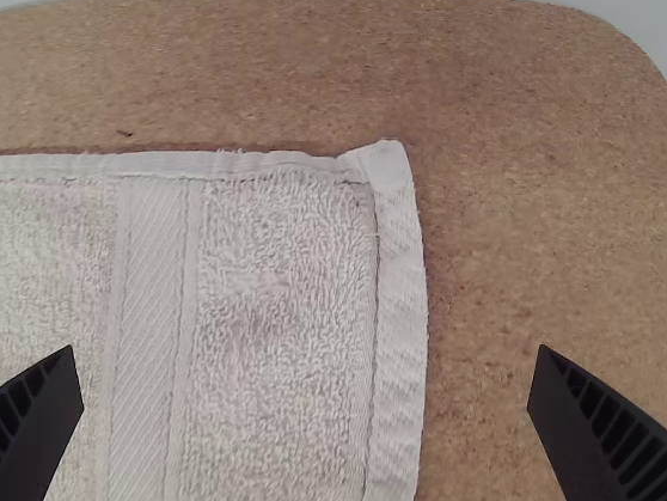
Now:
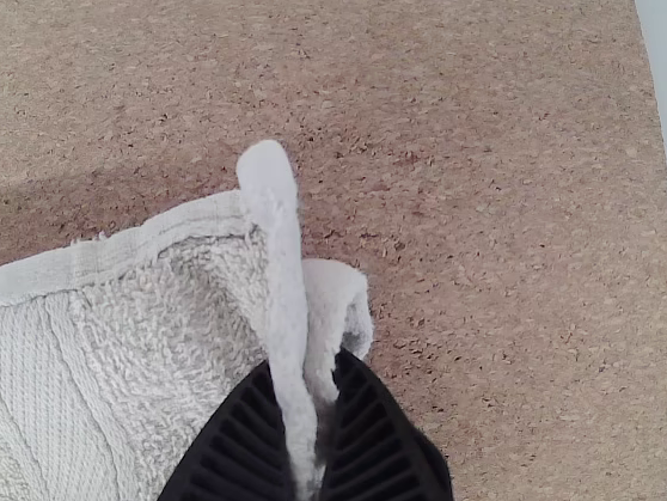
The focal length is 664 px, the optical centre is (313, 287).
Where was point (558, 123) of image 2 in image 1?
[625, 299]
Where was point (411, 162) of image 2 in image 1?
[526, 314]
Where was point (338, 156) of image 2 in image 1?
[479, 303]
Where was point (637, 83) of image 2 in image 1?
out of view
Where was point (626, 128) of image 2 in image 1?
out of view
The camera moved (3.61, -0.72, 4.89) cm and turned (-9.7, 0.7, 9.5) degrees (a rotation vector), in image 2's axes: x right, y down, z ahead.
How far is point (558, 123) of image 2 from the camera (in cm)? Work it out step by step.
In image 1: (625, 299)
Lens distortion: too large to triangulate
Depth ≈ 12.2 cm
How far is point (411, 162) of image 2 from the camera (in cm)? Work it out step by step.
In image 1: (526, 314)
Lens distortion: too large to triangulate
Depth ≈ 12.5 cm
